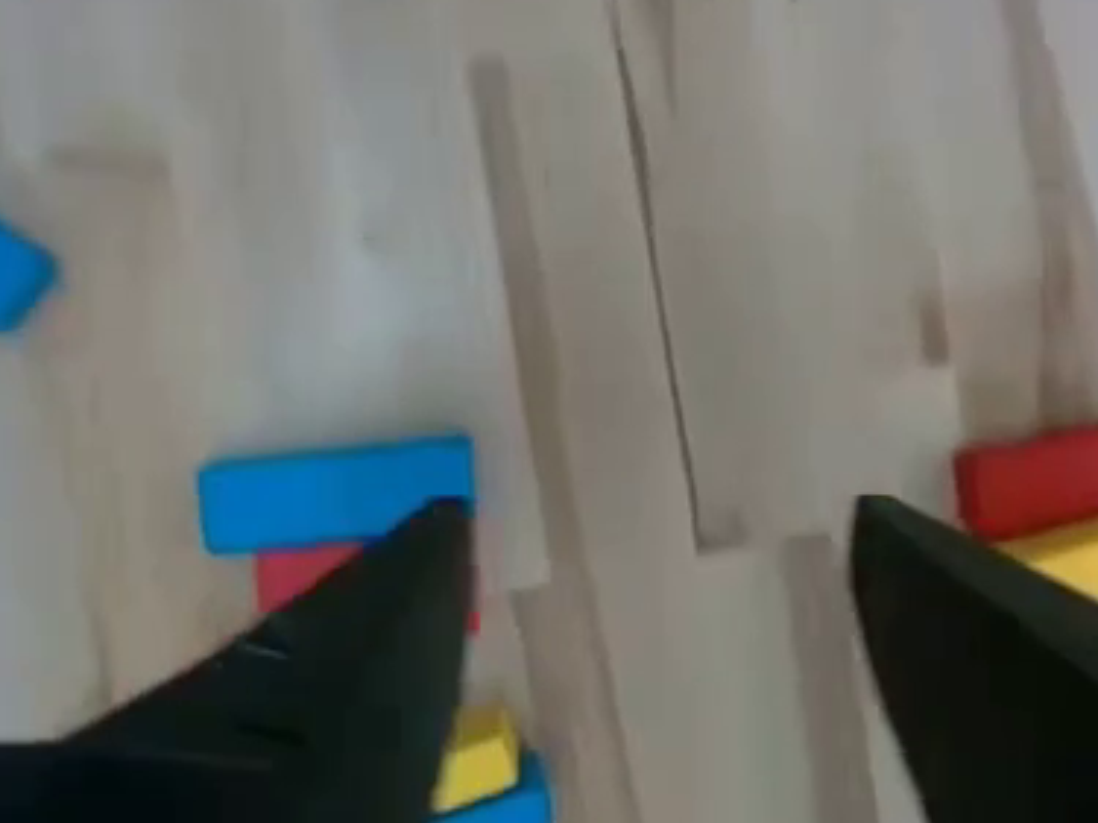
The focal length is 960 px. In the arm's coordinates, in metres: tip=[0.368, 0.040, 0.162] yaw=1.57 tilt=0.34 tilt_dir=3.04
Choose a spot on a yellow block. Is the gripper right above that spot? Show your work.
Yellow block: pixel (484, 745)
Going straight down, the gripper lands at: (608, 428)
Offset right in the picture ≈ -0.034 m
Offset up in the picture ≈ -0.085 m
Picture right, in the arm's axes = (cos(yaw), sin(yaw)) = (cos(1.57), sin(1.57)) = (0.001, 1.000)
Picture up, in the arm's axes = (-sin(yaw), cos(yaw)) = (-1.000, 0.001)
Move = offset right · picture right + offset up · picture up = -0.034 · (0.001, 1.000) + (-0.085) · (-1.000, 0.001) = (0.085, -0.034) m
Target = tip + move = (0.368, 0.040) + (0.085, -0.034) = (0.453, 0.006) m
Length of the move = √(0.085² + (-0.034)²) = 0.092 m
Lined up (within 0.02 m)? 0.092 ≥ 0.02, so no
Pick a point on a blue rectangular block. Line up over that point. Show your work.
Blue rectangular block: pixel (320, 496)
Going straight down, the gripper lands at: (608, 428)
Offset right in the picture ≈ -0.080 m
Offset up in the picture ≈ -0.017 m
Picture right, in the arm's axes = (cos(yaw), sin(yaw)) = (cos(1.57), sin(1.57)) = (0.001, 1.000)
Picture up, in the arm's axes = (-sin(yaw), cos(yaw)) = (-1.000, 0.001)
Move = offset right · picture right + offset up · picture up = -0.080 · (0.001, 1.000) + (-0.017) · (-1.000, 0.001) = (0.017, -0.080) m
Target = tip + move = (0.368, 0.040) + (0.017, -0.080) = (0.385, -0.040) m
Length of the move = √(0.017² + (-0.080)²) = 0.082 m
Lined up to begin with (within 0.02 m)? 0.082 ≥ 0.02, so no
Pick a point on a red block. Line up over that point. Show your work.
Red block: pixel (1055, 478)
Going straight down, the gripper lands at: (608, 428)
Offset right in the picture ≈ 0.134 m
Offset up in the picture ≈ -0.014 m
Picture right, in the arm's axes = (cos(yaw), sin(yaw)) = (cos(1.57), sin(1.57)) = (0.001, 1.000)
Picture up, in the arm's axes = (-sin(yaw), cos(yaw)) = (-1.000, 0.001)
Move = offset right · picture right + offset up · picture up = 0.134 · (0.001, 1.000) + (-0.014) · (-1.000, 0.001) = (0.014, 0.134) m
Target = tip + move = (0.368, 0.040) + (0.014, 0.134) = (0.382, 0.174) m
Length of the move = √(0.014² + 0.134²) = 0.135 m
Lined up to begin with (within 0.02 m)? 0.135 ≥ 0.02, so no
